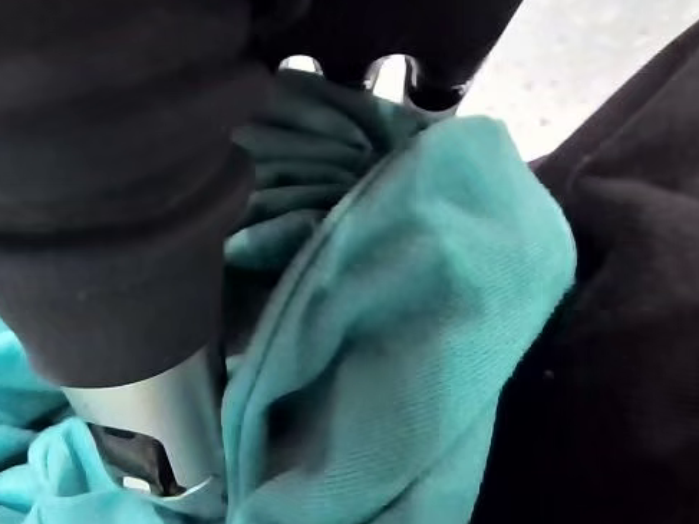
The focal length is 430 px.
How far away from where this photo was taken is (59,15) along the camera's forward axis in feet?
0.126

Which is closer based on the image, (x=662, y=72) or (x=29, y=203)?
(x=29, y=203)

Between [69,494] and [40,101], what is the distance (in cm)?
8.5

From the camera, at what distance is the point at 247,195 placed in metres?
0.067

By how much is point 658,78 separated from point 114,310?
0.142 m

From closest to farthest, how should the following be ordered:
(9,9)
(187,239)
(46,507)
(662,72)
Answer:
(9,9), (187,239), (46,507), (662,72)

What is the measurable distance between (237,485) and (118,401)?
25mm

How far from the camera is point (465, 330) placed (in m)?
0.066

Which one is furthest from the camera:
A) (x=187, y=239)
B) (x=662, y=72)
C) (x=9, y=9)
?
(x=662, y=72)

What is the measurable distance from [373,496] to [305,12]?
74 millimetres

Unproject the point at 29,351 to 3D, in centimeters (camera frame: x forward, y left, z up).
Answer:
(6.4, 4.8, -1.3)

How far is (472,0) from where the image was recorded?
0.237ft

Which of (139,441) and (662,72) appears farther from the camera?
(662,72)

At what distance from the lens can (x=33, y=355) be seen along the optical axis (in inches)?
2.51

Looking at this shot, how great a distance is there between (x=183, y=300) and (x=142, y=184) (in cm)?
2.0

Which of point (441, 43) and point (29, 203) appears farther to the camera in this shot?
point (441, 43)

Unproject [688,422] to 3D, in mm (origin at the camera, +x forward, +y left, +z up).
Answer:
(78, -59, -28)

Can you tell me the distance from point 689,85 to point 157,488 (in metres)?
0.151

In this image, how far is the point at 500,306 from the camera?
0.219 ft

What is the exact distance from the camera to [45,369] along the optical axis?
65mm

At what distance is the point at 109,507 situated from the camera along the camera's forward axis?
0.085 m

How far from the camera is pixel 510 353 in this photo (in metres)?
0.068

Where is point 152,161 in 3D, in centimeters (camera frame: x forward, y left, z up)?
(5.2, 2.4, 1.2)
